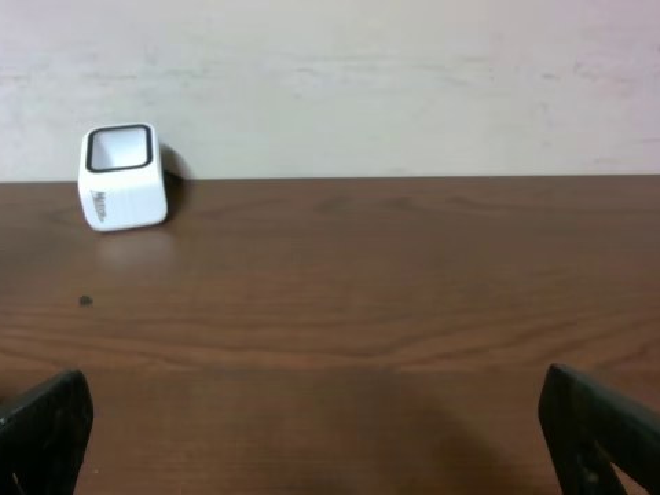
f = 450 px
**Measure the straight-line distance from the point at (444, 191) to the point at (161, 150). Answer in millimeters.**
379 mm

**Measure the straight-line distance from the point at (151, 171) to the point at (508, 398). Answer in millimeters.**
405 mm

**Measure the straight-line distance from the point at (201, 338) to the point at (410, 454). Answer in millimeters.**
176 mm

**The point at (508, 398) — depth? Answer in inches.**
11.7 in

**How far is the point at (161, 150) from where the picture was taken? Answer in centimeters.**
59.4 cm

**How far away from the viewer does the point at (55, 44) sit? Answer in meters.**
0.523 m

